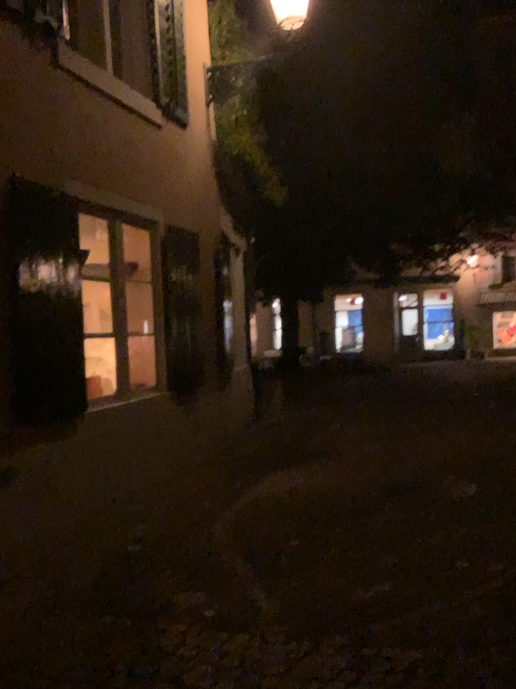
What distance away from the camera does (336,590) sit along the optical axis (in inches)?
156

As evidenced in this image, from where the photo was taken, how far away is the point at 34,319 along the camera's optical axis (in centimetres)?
469

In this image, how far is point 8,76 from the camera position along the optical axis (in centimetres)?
460

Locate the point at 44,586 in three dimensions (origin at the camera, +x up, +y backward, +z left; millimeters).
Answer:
(-1304, -4080, 1148)

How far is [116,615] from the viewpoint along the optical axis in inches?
146

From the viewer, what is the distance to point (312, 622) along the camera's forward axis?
3.57m

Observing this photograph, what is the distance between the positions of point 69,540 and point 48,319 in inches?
54.6

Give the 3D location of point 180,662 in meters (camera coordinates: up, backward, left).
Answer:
(-1.34, -3.20, 0.33)

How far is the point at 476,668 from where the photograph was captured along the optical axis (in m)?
3.00

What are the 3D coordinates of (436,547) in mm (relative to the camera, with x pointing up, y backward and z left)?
(-1215, -4557, -1071)

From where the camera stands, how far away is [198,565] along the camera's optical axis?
4.41 m

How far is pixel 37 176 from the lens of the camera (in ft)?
16.0

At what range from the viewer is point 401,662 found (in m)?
3.11
